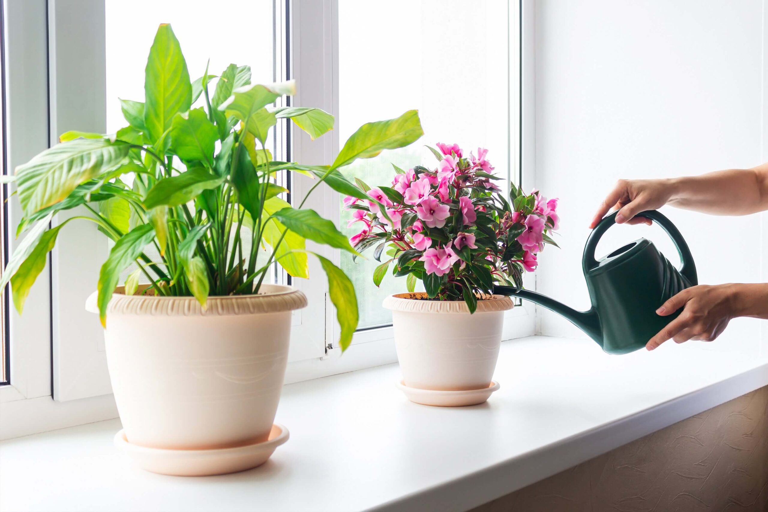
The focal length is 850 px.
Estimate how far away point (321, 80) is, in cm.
149.7
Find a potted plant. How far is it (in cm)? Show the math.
Location: (451, 268)
Opposite edges: (445, 404), (456, 146)
Size in pixels = sqrt((456 - 445)**2 + (404 - 146)**2) = 258 px
Real size ~ 38.5 cm
Distance from the camera = focal length * real size / size in pixels = 850 * 38.5 / 258 = 126.8 cm
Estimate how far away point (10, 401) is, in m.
1.10
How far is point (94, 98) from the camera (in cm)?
115.8
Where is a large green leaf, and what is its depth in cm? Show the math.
Location: (165, 83)
Opposite edges: (159, 138), (168, 25)
Size in pixels = sqrt((168 - 159)**2 + (138 - 25)**2) = 113 px
Real size ~ 12.3 cm
Distance from the camera = focal length * real size / size in pixels = 850 * 12.3 / 113 = 92.5 cm
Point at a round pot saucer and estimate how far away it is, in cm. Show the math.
Location: (202, 457)
Opposite edges: (121, 450), (286, 440)
Size in pixels = sqrt((286 - 121)**2 + (450 - 440)**2) = 165 px
Real size ~ 18.3 cm
Distance from the camera = focal length * real size / size in pixels = 850 * 18.3 / 165 = 94.3 cm
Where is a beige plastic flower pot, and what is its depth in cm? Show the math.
Location: (198, 366)
Opposite edges: (112, 381), (287, 349)
Size in pixels = sqrt((287 - 112)**2 + (381 - 349)**2) = 178 px
Real size ~ 19.3 cm
Distance from the camera = focal length * real size / size in pixels = 850 * 19.3 / 178 = 92.2 cm
